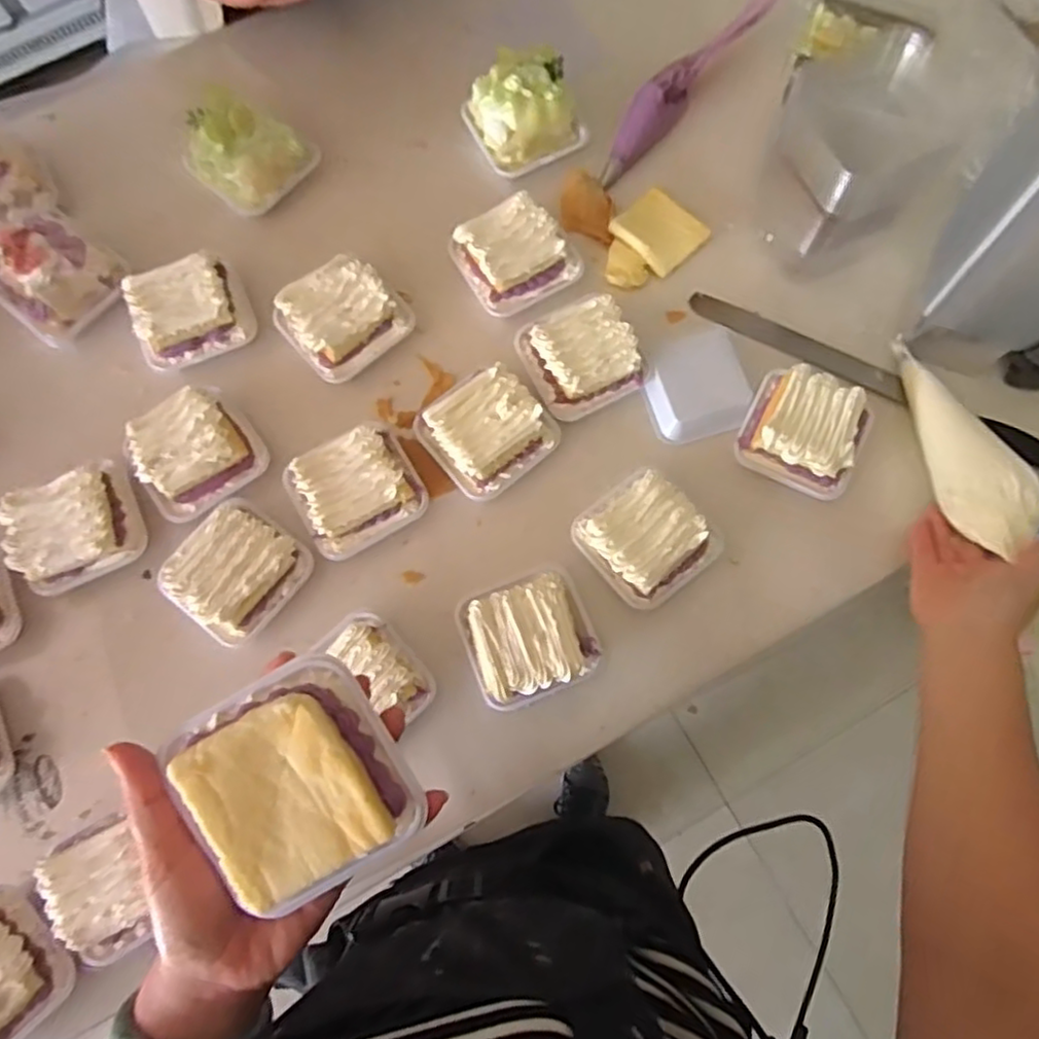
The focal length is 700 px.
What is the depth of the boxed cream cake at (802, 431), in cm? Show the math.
Opposite edges: (751, 405), (859, 451)
Physical size ~ 9.9 cm
Apparent size = sqrt((859 - 751)**2 + (451 - 405)**2) = 117 px
Distance from the camera = focal length * physical size / apparent size = 700 * 9.9 / 117 = 59.2 cm
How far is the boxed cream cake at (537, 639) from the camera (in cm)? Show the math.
Opposite edges: (471, 663), (588, 618)
Physical size ~ 10.0 cm
Apparent size = sqrt((588 - 471)**2 + (663 - 618)**2) = 125 px
Distance from the camera = focal length * physical size / apparent size = 700 * 10.0 / 125 = 56.0 cm
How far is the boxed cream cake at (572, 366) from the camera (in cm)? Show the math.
Opposite edges: (532, 381), (634, 331)
Physical size ~ 9.7 cm
Apparent size = sqrt((634 - 532)**2 + (381 - 331)**2) = 114 px
Distance from the camera = focal length * physical size / apparent size = 700 * 9.7 / 114 = 59.6 cm
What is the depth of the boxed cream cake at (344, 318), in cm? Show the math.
Opposite edges: (295, 349), (384, 281)
Physical size ~ 9.8 cm
Apparent size = sqrt((384 - 295)**2 + (349 - 281)**2) = 112 px
Distance from the camera = focal length * physical size / apparent size = 700 * 9.8 / 112 = 61.3 cm
